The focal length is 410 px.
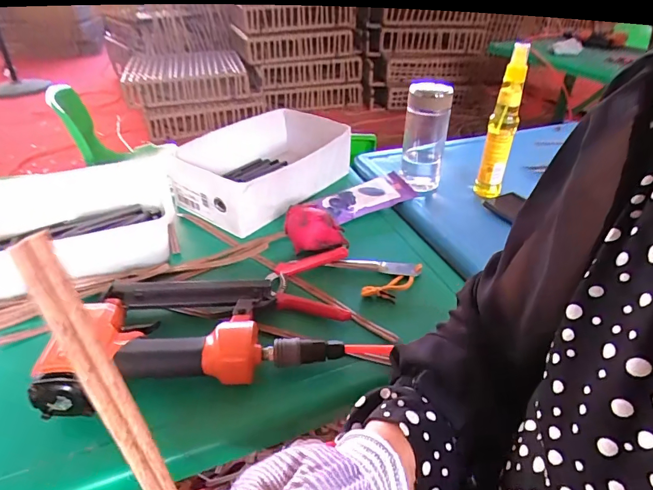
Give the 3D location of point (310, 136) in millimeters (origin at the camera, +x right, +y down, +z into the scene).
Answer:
(-31, -210, 806)

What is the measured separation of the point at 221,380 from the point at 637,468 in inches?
13.15

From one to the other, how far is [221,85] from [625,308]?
1.995m

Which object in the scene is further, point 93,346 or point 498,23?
point 498,23

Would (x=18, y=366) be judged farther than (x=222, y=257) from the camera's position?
No

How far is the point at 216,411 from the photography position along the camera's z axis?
397 millimetres

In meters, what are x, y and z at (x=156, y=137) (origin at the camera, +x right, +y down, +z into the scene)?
(-0.837, -0.531, 2.044)

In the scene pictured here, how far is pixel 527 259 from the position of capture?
0.915ft

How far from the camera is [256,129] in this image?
77.4cm

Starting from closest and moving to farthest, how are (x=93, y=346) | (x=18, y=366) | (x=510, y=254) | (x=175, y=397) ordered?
1. (x=93, y=346)
2. (x=510, y=254)
3. (x=175, y=397)
4. (x=18, y=366)

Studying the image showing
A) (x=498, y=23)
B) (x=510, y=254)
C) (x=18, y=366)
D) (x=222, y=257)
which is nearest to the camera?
(x=510, y=254)

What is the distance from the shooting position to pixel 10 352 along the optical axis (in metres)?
0.446

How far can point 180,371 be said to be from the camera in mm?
401

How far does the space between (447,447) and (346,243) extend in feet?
1.159

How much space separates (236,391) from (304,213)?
0.243 metres

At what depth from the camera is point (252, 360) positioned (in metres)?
0.407

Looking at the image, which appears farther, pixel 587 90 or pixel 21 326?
pixel 587 90

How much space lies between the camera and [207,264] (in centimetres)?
57.0

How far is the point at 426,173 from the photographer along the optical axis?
695mm

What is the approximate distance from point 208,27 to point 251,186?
7.635 ft

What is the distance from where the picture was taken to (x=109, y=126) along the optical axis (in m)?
2.222

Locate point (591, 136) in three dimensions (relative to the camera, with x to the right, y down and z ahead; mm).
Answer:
(140, -57, 219)

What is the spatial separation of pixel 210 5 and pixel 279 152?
6.751 feet
